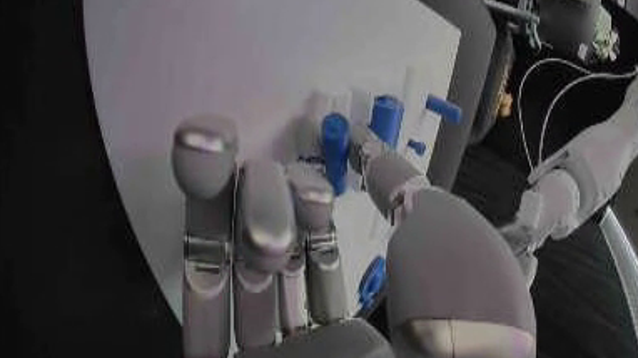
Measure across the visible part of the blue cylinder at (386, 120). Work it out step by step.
Actual size ≈ 2.2 cm
Edge pixels: (370, 117), (400, 123)
Size in the image = √((400 − 370)² + (123 − 117)²) = 31 px
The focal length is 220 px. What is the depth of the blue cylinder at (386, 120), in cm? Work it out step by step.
Distance = focal length × actual size ÷ size in the image = 220 × 2.2 ÷ 31 = 15.6 cm
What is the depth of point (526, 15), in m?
0.72
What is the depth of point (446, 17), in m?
0.23
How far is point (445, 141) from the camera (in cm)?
41.8
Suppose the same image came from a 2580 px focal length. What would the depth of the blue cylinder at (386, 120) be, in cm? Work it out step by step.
Distance = focal length × actual size ÷ size in the image = 2580 × 2.2 ÷ 31 = 183.1 cm
